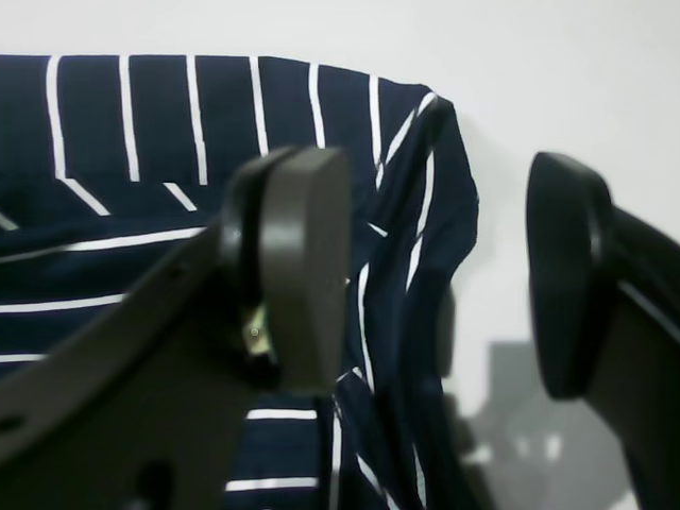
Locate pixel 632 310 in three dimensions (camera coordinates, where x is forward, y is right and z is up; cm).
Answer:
(7.4, 4.0, -0.8)

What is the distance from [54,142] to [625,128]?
0.274m

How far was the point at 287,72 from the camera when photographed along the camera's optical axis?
0.899 feet

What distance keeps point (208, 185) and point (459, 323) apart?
13.3 centimetres

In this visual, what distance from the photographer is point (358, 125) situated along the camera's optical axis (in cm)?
26.9

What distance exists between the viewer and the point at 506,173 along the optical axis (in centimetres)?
28.3

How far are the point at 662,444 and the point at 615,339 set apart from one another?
0.015m

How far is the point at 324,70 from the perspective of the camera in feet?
0.899

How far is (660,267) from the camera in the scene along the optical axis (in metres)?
0.074

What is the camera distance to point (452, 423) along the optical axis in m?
0.276

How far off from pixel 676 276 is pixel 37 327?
254 mm

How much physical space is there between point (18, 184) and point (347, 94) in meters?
0.145

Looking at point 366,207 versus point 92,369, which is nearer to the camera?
point 92,369

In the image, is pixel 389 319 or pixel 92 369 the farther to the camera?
pixel 389 319

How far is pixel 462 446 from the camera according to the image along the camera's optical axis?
27.6 centimetres

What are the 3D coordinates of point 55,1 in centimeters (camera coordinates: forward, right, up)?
(27.5, -12.5, 11.4)

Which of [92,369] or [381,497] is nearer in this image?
[92,369]

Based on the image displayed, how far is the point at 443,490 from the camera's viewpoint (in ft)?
0.856

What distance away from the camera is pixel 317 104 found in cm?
27.2

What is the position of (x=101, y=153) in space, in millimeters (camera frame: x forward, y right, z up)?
(270, -102, 45)
